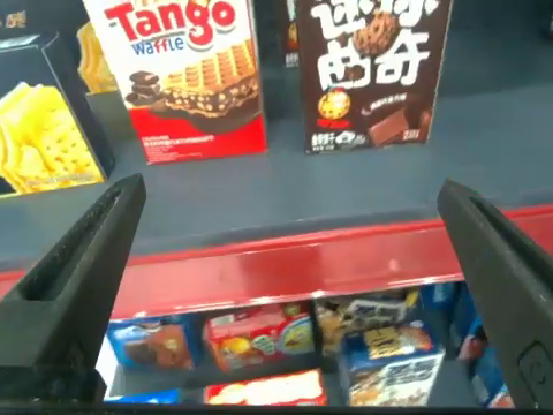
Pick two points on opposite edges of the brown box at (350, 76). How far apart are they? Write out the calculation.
Real size: about 9.0 cm
Edges: (302, 76), (438, 76)
Size in the image = 438 - 302 = 136 px
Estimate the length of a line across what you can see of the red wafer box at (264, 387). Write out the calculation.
Real size: about 15.9 cm
Edges: (206, 387), (323, 387)
Size in the image = 323 - 206 = 117 px
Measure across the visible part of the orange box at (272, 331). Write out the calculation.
Real size: about 15.8 cm
Edges: (209, 345), (312, 324)
Size in the image = sqrt((312 - 209)^2 + (345 - 324)^2) = 105 px
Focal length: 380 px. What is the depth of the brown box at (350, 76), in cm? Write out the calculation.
Depth = focal length * real size / size in the image = 380 * 9.0 / 136 = 25.1 cm
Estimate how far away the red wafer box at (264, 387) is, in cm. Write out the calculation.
Depth = focal length * real size / size in the image = 380 * 15.9 / 117 = 51.6 cm
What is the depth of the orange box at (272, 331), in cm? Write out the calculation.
Depth = focal length * real size / size in the image = 380 * 15.8 / 105 = 57.2 cm
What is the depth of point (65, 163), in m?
0.281
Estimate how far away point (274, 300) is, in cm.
24.0
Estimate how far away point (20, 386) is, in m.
0.062
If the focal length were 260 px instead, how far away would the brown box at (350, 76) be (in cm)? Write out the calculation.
Depth = focal length * real size / size in the image = 260 * 9.0 / 136 = 17.2 cm
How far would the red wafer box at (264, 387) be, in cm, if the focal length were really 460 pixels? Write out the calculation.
Depth = focal length * real size / size in the image = 460 * 15.9 / 117 = 62.5 cm
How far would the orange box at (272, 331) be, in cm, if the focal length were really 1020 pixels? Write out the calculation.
Depth = focal length * real size / size in the image = 1020 * 15.8 / 105 = 153.5 cm
